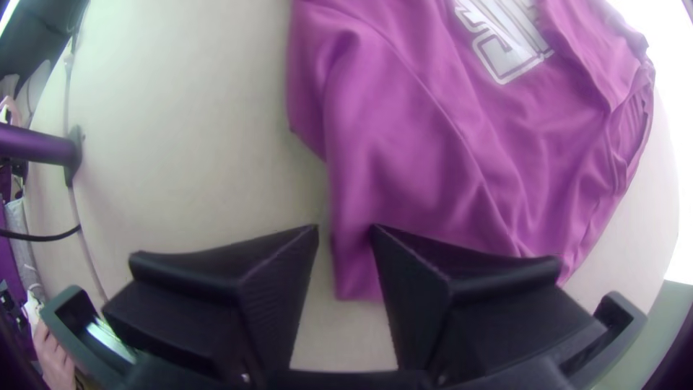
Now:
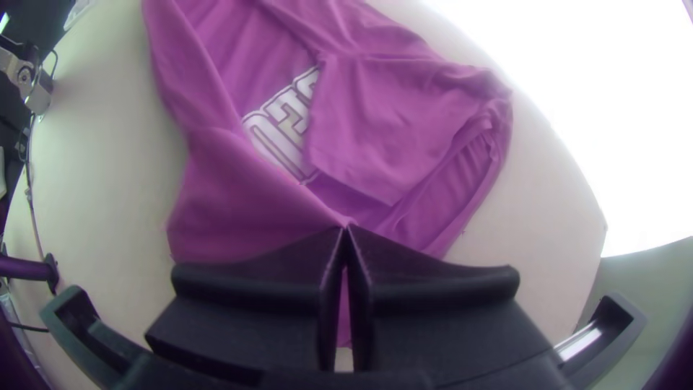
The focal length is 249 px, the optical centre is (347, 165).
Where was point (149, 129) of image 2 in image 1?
out of view
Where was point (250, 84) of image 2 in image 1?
out of view
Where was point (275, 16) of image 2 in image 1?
out of view
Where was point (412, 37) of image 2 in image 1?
out of view
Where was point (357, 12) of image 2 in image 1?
out of view
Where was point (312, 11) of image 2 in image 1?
out of view
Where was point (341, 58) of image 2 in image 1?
out of view
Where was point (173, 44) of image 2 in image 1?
out of view
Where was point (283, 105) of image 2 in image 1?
out of view
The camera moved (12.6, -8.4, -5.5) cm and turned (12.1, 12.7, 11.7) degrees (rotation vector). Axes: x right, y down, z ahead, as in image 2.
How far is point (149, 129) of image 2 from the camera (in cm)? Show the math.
Same point in image 1: out of view, so can't triangulate
Estimated depth ≈ 20.9 cm
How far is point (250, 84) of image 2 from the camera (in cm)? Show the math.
Same point in image 1: out of view, so can't triangulate
Estimated depth ≈ 24.1 cm
